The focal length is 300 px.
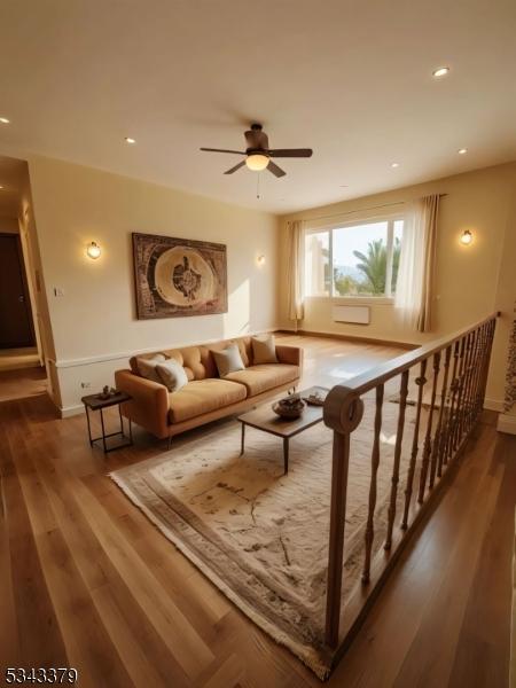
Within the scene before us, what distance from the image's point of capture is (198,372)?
11.6 ft

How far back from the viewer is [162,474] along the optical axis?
2.38m

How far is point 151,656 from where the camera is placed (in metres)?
1.19

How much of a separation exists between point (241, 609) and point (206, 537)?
47 centimetres

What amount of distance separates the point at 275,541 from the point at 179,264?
13.9 ft

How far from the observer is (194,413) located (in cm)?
280

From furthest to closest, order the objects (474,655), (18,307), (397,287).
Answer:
1. (18,307)
2. (397,287)
3. (474,655)

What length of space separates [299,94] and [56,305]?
3459mm

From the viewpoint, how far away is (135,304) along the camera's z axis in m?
4.50

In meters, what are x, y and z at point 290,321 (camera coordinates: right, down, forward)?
(0.84, -0.57, 7.77)

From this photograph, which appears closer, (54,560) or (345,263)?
(54,560)

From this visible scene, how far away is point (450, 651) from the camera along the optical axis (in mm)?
1195

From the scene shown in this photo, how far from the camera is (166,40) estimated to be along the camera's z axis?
2.00 meters

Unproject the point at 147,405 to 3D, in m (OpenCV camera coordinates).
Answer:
(-0.98, 0.54, 2.68)

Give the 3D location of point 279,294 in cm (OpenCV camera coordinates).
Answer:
(54, -127, 769)

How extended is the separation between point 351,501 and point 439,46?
10.4 feet

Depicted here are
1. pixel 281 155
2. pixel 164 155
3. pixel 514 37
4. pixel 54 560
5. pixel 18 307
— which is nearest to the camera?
pixel 54 560

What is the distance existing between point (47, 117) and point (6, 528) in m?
3.37

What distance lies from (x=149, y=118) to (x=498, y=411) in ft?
15.6

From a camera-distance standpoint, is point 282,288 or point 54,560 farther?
point 282,288

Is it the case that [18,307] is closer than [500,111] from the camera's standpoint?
No

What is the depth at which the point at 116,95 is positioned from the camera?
8.29 ft

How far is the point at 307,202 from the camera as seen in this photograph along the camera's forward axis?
6230mm
